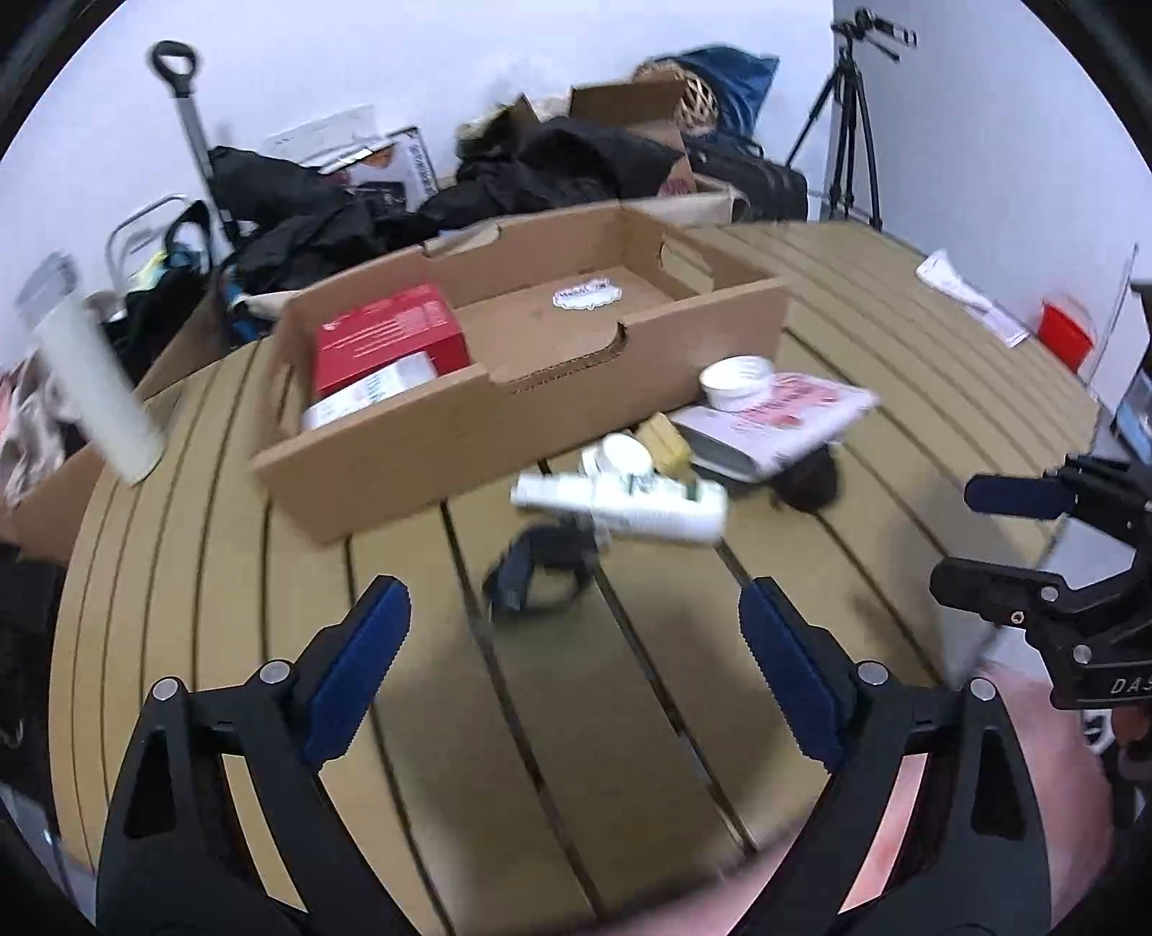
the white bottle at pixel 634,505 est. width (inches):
1
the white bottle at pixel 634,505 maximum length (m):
0.10
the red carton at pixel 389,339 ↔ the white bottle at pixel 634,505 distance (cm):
20
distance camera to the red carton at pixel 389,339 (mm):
275
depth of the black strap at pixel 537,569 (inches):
8
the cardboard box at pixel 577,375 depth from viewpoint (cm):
21
